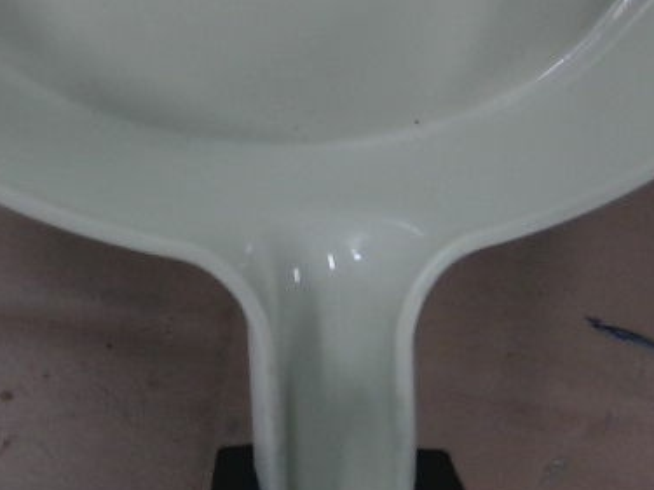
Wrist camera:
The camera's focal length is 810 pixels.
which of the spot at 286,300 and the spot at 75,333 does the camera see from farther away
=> spot at 75,333
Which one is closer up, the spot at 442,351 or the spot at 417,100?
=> spot at 417,100
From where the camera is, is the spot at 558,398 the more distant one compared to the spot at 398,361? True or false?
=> True.
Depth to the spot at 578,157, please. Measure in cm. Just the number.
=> 17.4
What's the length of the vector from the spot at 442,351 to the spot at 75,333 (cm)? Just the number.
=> 13.8
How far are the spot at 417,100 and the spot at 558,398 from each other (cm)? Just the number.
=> 16.6
